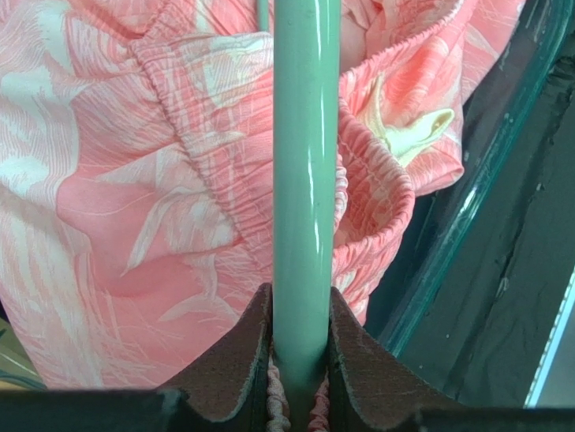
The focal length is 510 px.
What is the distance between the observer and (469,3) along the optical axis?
0.794 ft

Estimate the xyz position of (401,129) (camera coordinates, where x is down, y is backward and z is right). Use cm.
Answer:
(-4.1, -24.3, 5.4)

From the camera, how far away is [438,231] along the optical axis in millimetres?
273

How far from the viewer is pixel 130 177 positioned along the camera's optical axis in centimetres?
16.5

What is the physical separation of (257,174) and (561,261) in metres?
0.31

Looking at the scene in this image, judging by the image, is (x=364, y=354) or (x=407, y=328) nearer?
(x=364, y=354)

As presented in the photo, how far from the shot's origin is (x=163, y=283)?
18.0cm

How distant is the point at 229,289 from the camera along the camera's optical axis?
180 mm

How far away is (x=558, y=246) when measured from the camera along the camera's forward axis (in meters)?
0.38

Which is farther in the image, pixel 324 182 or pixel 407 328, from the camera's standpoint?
pixel 407 328

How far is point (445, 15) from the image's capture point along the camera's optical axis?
0.24 metres

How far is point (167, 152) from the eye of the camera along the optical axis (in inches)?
6.41

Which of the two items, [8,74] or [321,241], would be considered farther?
[8,74]

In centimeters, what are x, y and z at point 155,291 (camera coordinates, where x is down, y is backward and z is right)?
(2.7, -18.1, -4.6)

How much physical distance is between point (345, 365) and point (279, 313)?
21 mm

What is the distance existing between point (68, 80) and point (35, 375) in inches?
5.51

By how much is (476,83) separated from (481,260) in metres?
0.13

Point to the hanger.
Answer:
[307, 124]
